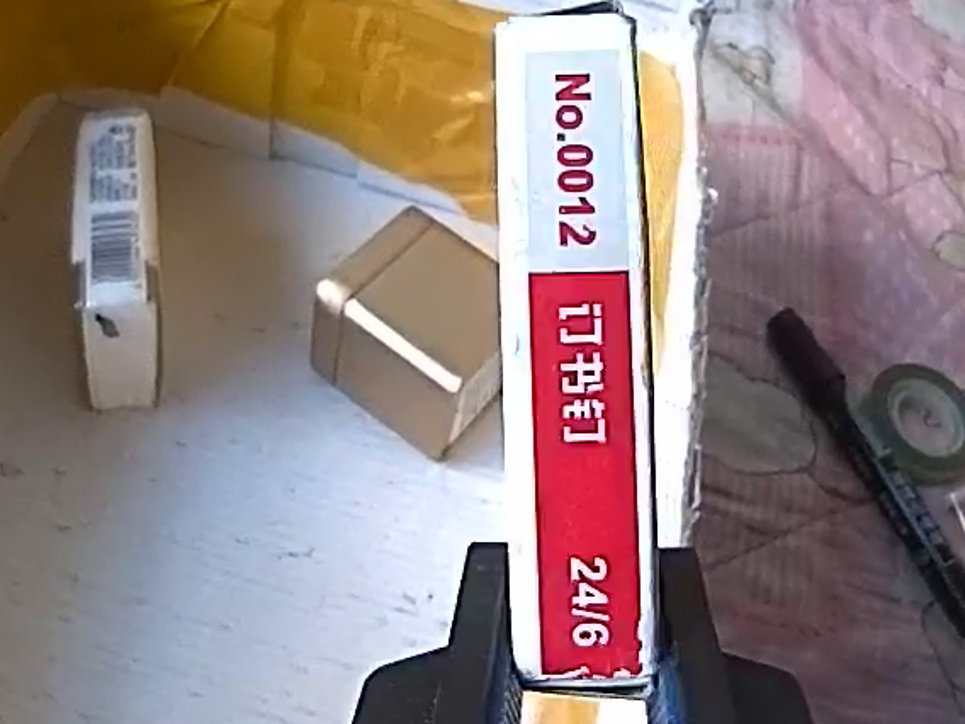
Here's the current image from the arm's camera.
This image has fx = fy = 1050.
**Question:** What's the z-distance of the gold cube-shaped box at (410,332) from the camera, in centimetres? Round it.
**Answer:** 29cm

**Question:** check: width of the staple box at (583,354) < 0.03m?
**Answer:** yes

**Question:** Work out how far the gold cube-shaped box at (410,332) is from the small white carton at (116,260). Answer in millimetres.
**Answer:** 84mm

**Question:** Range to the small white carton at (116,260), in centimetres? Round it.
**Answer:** 26cm

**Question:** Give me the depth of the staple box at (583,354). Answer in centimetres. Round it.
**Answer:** 10cm

